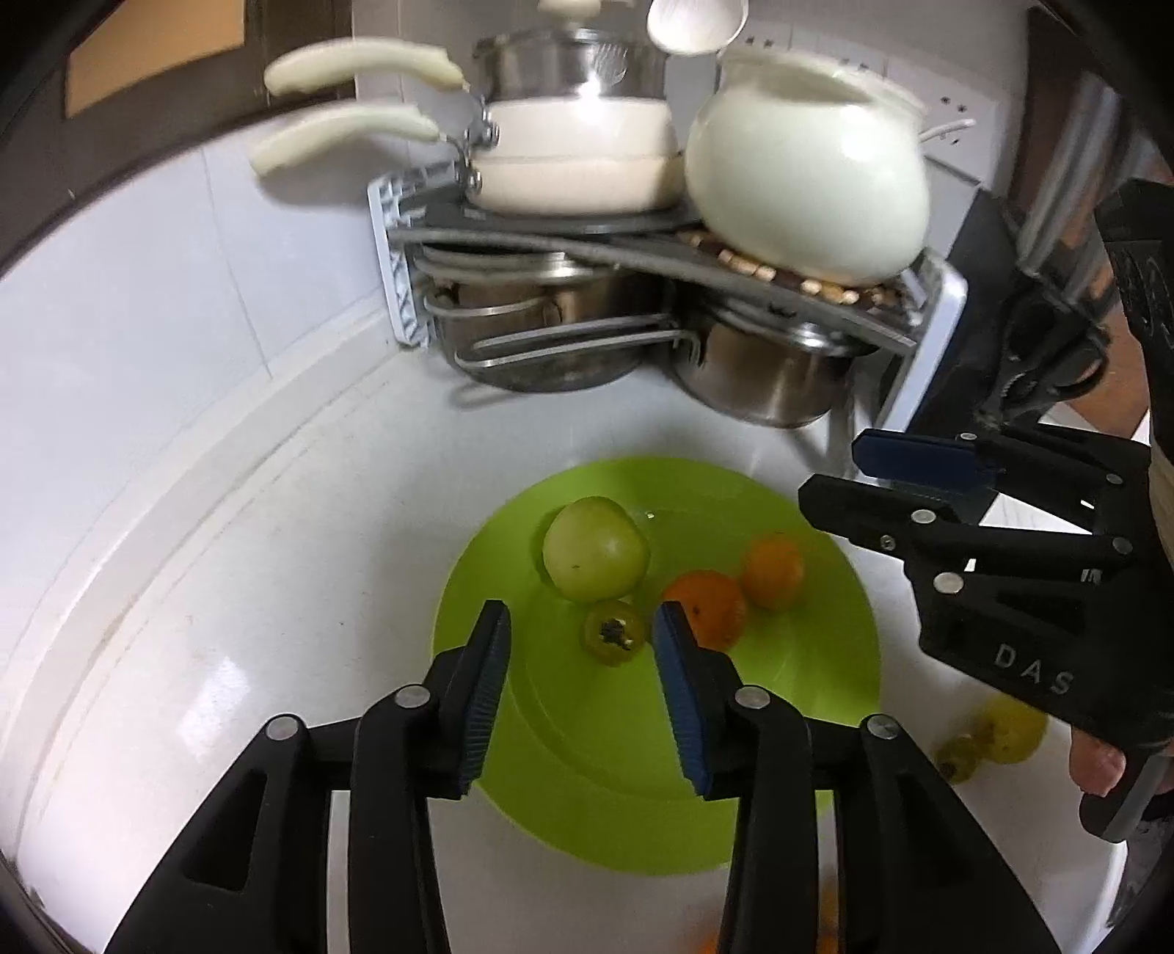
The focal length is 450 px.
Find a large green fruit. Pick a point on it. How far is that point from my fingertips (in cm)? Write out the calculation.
Where the fingertips would meet: at (581, 616), depth ≈ 13.1 cm
Large green fruit: at (593, 548), depth ≈ 19.7 cm
Forward = object depth − fingertip depth = 19.7 − 13.1 = 6.6 cm
Right of the fingertips ≈ 0.5 cm
Down from the fingertips ≈ -1.3 cm
Straight-line distance = √(forward² + right² + down²) = √(6.6² + 0.5² + (-1.3)²) = 6.7 cm
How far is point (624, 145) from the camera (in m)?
0.222
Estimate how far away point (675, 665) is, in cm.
9.5
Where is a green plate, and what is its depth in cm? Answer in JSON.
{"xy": [580, 766], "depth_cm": 16.8}
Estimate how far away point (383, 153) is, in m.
0.269
